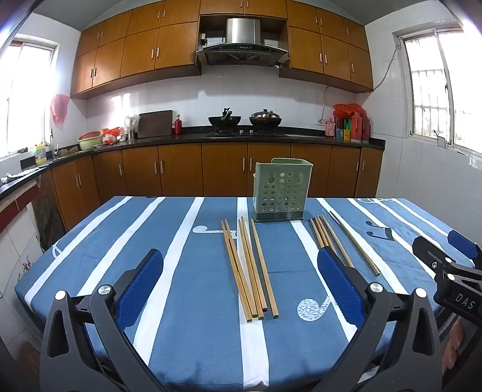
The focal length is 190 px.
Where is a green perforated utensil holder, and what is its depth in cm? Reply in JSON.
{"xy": [282, 190], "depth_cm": 41.8}
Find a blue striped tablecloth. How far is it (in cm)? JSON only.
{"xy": [181, 332], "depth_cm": 17.2}
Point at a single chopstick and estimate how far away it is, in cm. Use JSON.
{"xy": [355, 244], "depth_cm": 33.4}
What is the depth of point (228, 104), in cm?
185.9
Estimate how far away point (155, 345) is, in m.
0.15
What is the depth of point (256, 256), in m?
0.32
